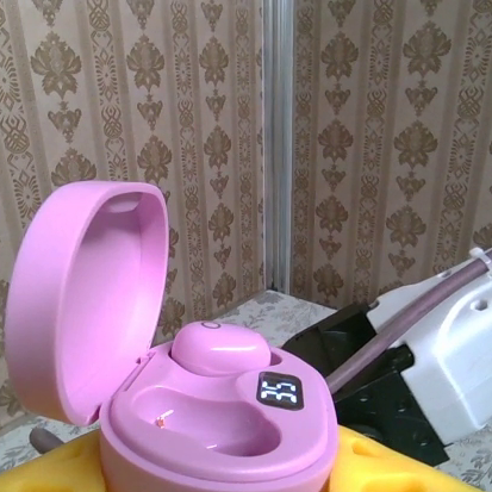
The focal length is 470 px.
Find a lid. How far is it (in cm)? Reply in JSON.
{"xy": [86, 292], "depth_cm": 8.9}
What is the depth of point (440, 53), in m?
0.66
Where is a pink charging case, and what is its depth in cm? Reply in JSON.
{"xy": [220, 429], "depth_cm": 7.9}
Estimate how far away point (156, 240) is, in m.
0.11
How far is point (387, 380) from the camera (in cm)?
19.2
